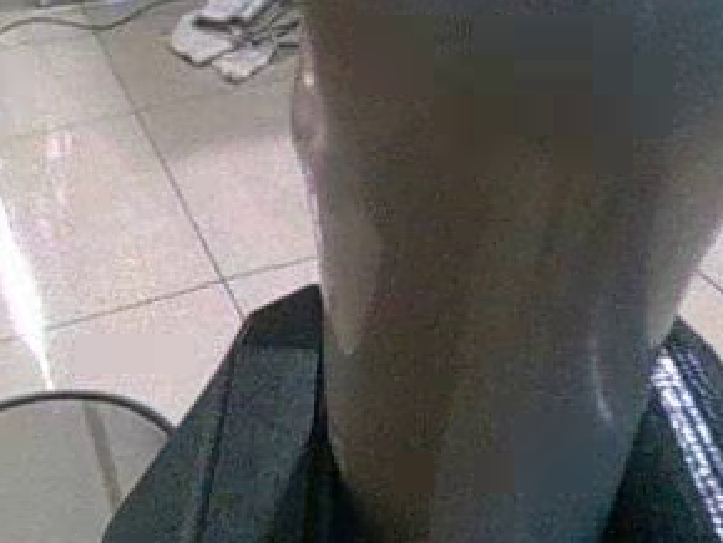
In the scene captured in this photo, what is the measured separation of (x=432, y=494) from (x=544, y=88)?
2.4cm

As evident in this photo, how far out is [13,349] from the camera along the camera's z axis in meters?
1.164

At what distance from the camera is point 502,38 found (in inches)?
2.08

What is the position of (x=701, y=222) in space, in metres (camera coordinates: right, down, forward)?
(0.021, -0.003, 0.062)

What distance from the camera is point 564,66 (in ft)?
0.175

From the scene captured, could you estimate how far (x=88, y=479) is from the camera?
2.529 feet

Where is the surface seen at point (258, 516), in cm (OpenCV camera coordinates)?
(-0.6, 1.5, 6.2)

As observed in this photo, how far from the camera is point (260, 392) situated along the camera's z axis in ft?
0.233

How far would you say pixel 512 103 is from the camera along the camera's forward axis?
0.182 ft

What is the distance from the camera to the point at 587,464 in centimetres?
6.0

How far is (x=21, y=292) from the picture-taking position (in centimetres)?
125.1

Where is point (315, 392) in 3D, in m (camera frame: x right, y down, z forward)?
(-0.003, 0.008, 0.070)

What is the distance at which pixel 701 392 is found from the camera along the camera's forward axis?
6.9 cm
